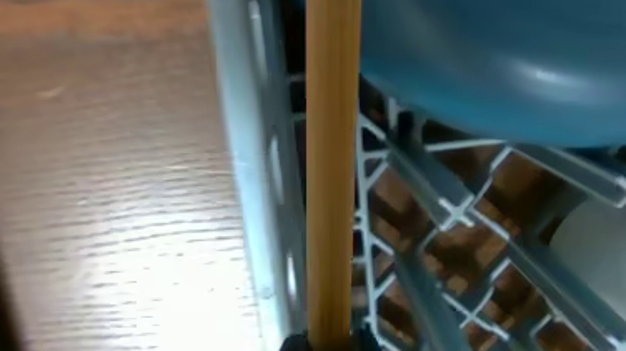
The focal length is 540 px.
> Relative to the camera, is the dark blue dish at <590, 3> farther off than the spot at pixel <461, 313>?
no
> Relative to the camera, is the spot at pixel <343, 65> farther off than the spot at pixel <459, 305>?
no
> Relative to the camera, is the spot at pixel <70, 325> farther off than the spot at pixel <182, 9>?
yes
